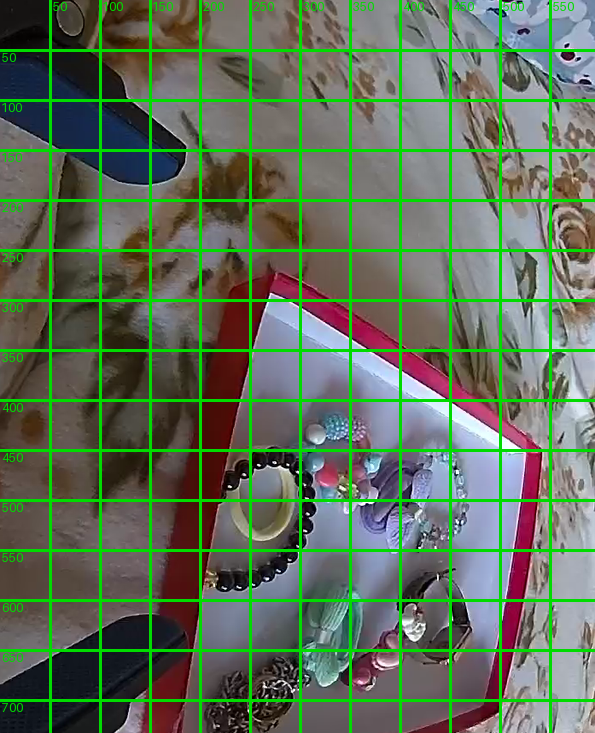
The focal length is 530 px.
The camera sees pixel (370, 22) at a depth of 37.3 centimeters.
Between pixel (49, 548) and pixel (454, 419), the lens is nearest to pixel (49, 548).
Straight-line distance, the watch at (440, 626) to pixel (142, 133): 32.7 centimeters.
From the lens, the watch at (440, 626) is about 30.6 centimeters away.
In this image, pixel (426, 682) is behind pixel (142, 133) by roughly 19.8 centimeters.
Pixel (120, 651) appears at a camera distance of 8.5 centimeters.
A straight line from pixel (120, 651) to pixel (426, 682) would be 27.8 centimeters long.
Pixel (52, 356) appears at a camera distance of 18.8 centimeters.
